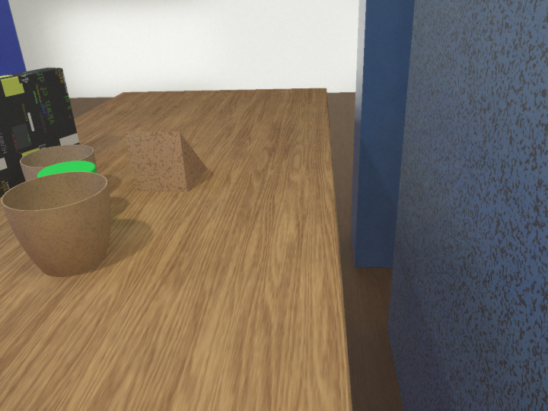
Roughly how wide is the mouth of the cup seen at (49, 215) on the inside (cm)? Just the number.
9.1
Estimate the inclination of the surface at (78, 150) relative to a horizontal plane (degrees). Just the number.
89
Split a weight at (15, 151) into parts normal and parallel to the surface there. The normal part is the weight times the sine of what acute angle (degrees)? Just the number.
0
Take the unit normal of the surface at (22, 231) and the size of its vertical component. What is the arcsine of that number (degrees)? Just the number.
6
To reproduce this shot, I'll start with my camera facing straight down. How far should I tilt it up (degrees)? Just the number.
65
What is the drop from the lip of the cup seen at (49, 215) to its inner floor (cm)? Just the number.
7.6
